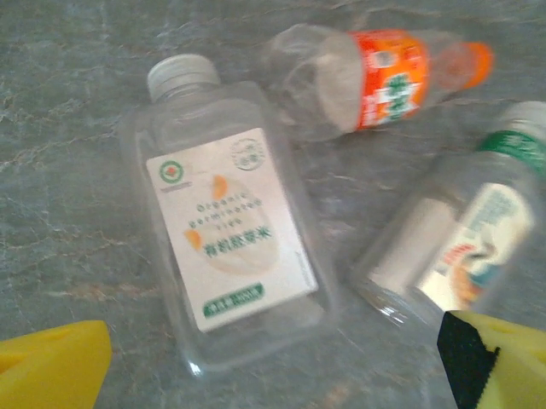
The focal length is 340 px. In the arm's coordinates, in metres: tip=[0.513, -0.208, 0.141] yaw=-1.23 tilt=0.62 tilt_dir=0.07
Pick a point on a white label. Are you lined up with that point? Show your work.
White label: pixel (227, 227)
Going straight down, the gripper lands at: (248, 297)
Error right in the picture ≈ -0.010 m
Error up in the picture ≈ 0.033 m
Picture right, in the arm's axes = (cos(yaw), sin(yaw)) = (cos(-1.23), sin(-1.23)) = (0.334, -0.942)
Picture up, in the arm's axes = (-sin(yaw), cos(yaw)) = (0.942, 0.334)
Move = error right × picture right + error up × picture up = -0.010 × (0.334, -0.942) + 0.033 × (0.942, 0.334) = (0.028, 0.020) m
Target = tip + move = (0.513, -0.208) + (0.028, 0.020) = (0.541, -0.188) m
Distance to move = √(0.028² + 0.020²) = 0.034 m
Lined up (within 0.02 m)? 0.034 ≥ 0.02, so no
